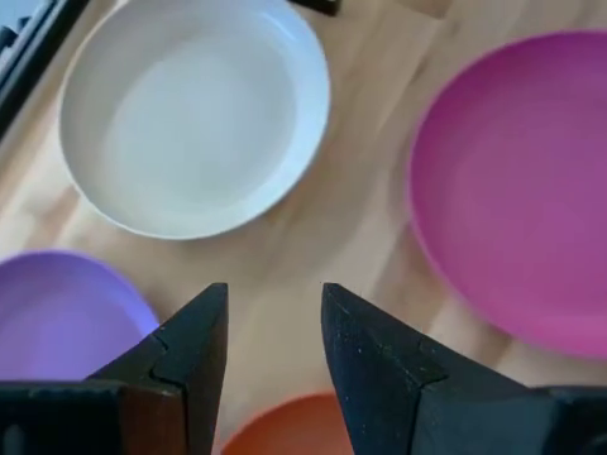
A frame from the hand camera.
Relative move from jaws to the purple plate @ (47, 316)?

I'd say 15.7 cm to the left, 10.9 cm down and 16.8 cm forward.

Relative move from jaws to the orange plate @ (300, 429)?

I'd say 2.5 cm to the right, 14.6 cm down and 9.9 cm forward.

Relative move from jaws to the pink plate @ (527, 164)?

I'd say 17.4 cm to the right, 0.6 cm up and 16.7 cm forward.

